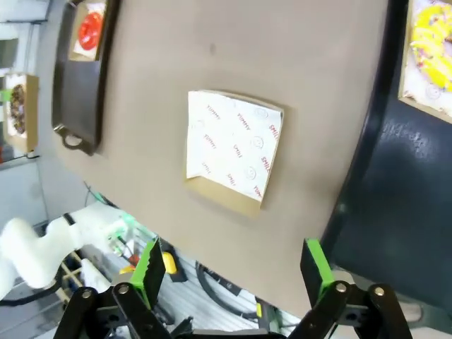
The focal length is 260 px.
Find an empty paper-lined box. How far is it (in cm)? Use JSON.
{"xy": [233, 148], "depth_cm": 34.3}
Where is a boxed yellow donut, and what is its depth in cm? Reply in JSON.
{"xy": [431, 42], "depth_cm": 16.3}
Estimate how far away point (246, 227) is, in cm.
36.7
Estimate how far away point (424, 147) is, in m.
0.22
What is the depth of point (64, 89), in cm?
58.8
